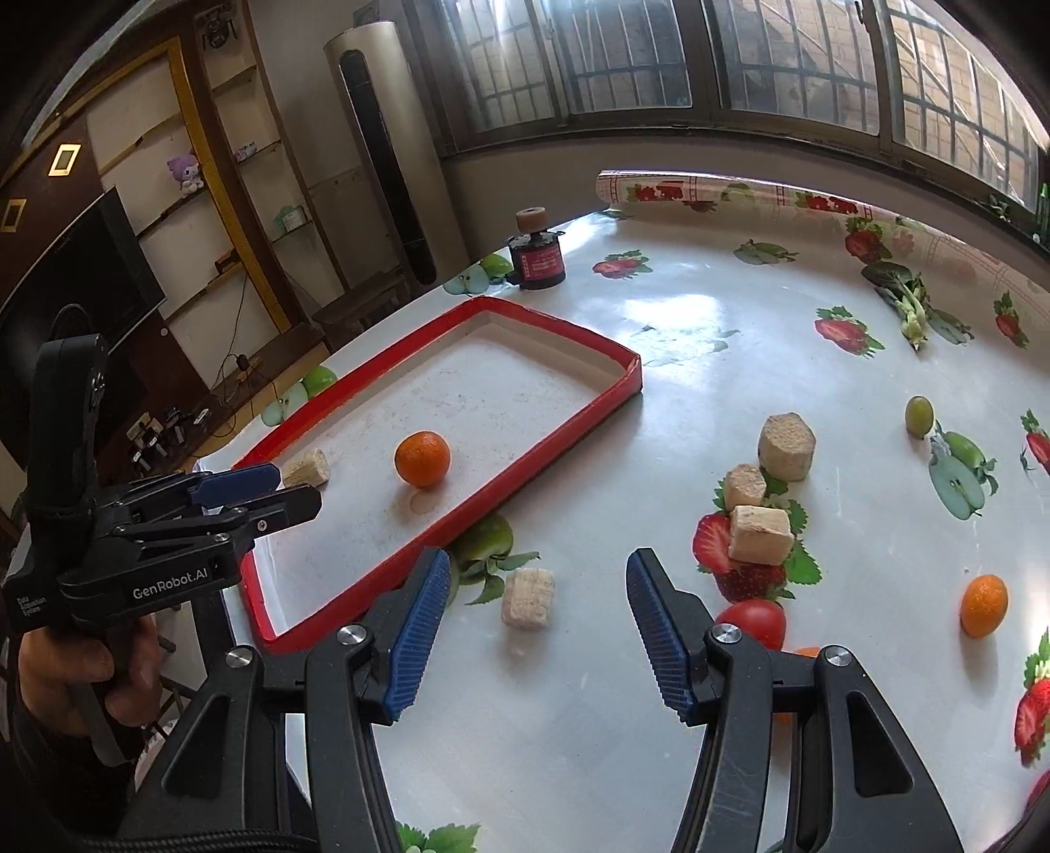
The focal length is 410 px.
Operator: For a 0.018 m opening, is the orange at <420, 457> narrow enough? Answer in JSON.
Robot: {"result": false}
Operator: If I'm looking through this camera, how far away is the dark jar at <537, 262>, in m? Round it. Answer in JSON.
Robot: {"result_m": 0.41}
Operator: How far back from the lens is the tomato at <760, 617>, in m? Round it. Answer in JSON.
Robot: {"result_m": 0.14}
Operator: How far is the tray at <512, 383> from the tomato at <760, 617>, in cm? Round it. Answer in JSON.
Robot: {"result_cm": 24}
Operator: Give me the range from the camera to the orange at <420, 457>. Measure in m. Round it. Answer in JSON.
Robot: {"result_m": 0.24}
